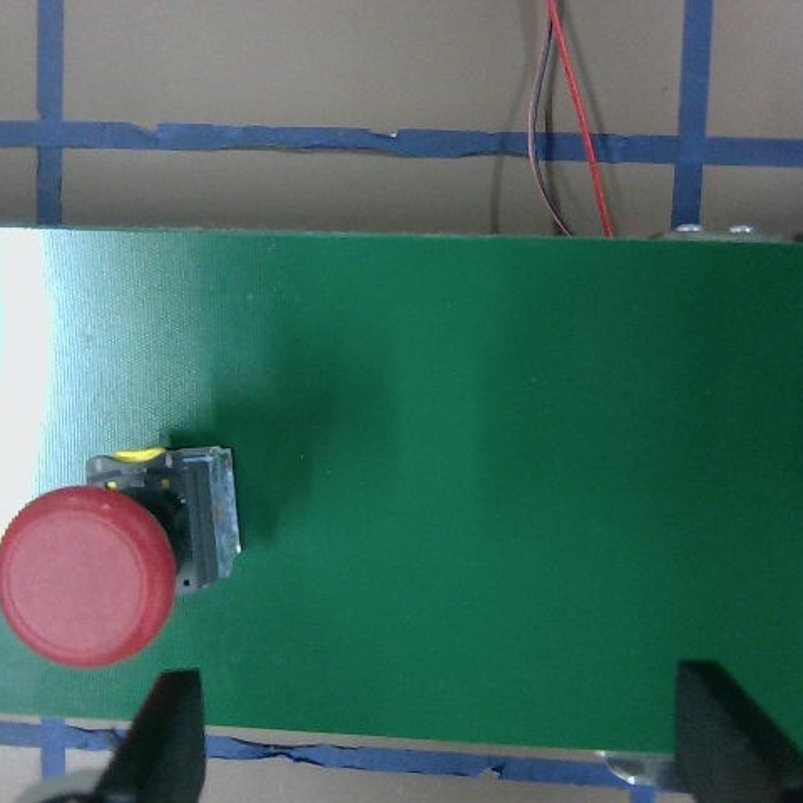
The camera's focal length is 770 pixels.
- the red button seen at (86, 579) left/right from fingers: 74 mm left
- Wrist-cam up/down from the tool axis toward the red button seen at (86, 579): up
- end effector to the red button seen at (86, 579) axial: 6 mm
